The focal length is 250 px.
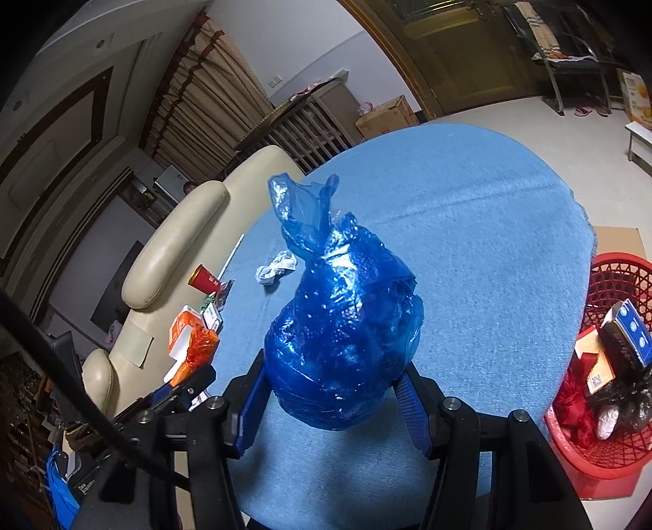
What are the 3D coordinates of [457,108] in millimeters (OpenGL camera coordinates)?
(1235, 1723, -1724)

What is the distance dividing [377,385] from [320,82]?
246.6 cm

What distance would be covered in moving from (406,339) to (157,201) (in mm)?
4747

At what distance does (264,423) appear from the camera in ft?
0.865

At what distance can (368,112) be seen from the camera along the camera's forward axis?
192.5 cm

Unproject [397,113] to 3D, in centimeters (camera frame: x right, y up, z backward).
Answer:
(55.6, 143.5, -164.9)

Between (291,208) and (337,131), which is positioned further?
(337,131)

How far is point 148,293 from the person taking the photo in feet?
1.918

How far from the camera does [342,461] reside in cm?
18.2

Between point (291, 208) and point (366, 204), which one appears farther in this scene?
point (366, 204)

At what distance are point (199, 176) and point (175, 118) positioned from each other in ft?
3.850

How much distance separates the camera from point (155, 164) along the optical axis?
332.8 centimetres

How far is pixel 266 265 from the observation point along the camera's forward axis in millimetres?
528

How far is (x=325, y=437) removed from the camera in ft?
0.683

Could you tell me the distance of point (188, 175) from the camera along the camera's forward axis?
3562mm

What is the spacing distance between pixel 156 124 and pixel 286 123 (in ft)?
9.152

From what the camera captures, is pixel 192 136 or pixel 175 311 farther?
pixel 192 136

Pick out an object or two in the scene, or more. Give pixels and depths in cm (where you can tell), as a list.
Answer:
- crumpled blue plastic bag [342,326]: 8.7 cm
- red basket [603,367]
